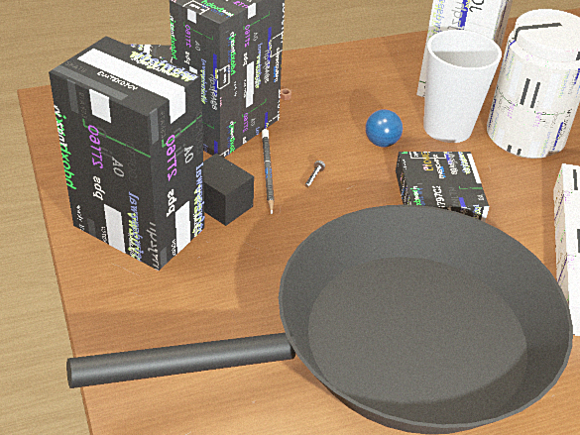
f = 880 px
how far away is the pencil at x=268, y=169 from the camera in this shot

35.1 inches

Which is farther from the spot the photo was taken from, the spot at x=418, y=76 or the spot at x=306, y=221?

the spot at x=418, y=76

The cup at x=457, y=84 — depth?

35.0 inches

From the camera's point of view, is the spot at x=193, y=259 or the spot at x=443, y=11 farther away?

the spot at x=443, y=11

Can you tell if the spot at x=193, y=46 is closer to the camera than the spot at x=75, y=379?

no

